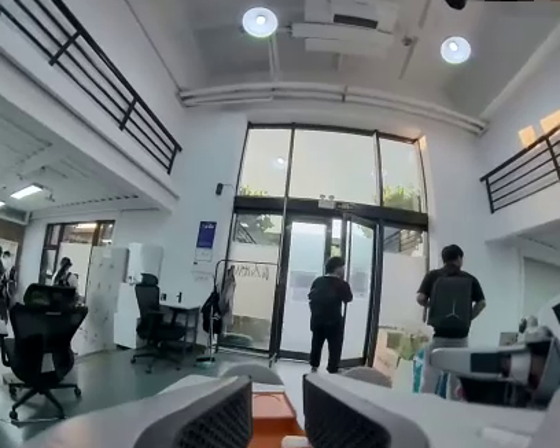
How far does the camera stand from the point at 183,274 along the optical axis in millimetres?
3016

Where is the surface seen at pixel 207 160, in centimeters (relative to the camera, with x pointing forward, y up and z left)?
(364.4, 117.7, 126.9)

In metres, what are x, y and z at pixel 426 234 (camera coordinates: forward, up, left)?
(3.237, -0.081, -2.536)

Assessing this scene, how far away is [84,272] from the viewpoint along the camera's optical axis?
10.138 ft

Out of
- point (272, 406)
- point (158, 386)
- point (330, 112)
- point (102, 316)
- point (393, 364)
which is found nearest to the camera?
point (272, 406)

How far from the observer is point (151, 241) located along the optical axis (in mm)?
3241

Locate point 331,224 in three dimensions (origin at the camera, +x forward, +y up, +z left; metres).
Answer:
(3.386, 0.002, -0.841)

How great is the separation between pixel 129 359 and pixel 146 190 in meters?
2.337

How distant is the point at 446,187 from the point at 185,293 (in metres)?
4.711

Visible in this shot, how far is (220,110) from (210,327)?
4002 millimetres

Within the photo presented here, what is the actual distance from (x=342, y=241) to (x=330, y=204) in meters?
0.636

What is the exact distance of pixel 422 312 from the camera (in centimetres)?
284.1

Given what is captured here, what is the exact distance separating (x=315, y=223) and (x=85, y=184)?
13.056 ft

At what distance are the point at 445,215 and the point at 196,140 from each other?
4.569m

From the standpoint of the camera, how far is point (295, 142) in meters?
3.942

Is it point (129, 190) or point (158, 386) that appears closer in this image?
point (158, 386)

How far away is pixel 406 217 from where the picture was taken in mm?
3274

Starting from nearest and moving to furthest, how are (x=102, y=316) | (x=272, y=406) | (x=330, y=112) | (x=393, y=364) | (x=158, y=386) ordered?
(x=272, y=406), (x=158, y=386), (x=393, y=364), (x=102, y=316), (x=330, y=112)

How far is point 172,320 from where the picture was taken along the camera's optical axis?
7.833 ft

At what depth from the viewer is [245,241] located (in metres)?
3.413

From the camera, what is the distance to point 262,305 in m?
3.029

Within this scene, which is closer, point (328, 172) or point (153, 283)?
point (153, 283)
